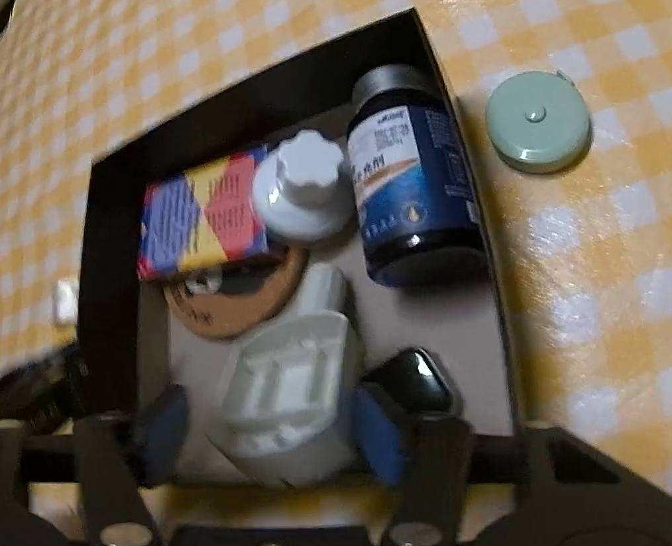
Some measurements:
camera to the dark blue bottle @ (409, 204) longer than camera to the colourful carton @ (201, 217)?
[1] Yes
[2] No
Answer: [2]
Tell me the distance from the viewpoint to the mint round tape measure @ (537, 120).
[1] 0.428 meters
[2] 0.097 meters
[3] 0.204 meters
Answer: [3]
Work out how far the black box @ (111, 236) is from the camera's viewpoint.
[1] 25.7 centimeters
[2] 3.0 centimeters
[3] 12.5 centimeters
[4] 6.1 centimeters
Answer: [1]
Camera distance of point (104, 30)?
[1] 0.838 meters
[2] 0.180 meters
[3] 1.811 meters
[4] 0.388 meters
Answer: [4]
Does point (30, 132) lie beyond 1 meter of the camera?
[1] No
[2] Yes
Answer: [1]
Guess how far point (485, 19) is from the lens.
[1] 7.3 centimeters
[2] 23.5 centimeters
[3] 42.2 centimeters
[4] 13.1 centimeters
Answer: [2]
